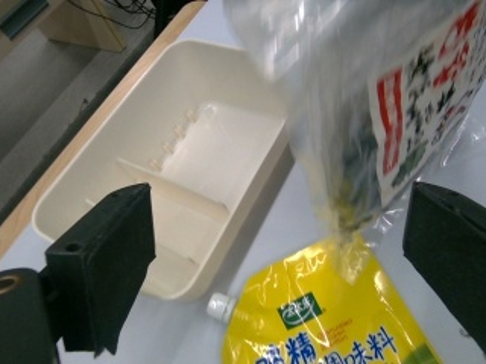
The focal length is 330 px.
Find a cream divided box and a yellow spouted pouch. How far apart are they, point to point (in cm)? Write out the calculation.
Cream divided box: at (189, 138), depth ≈ 39.0 cm
Yellow spouted pouch: at (321, 313), depth ≈ 26.1 cm
Offset in the image plane ≈ 20.0 cm
Depth offset = 39.0 - 26.1 = 12.9 cm
Straight-line distance = sqrt(offset in the image plane^2 + depth offset^2) = sqrt(20.0^2 + 12.9^2) = 23.8 cm
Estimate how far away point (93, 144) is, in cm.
29.9
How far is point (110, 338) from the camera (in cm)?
7.1
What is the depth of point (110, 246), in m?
0.070
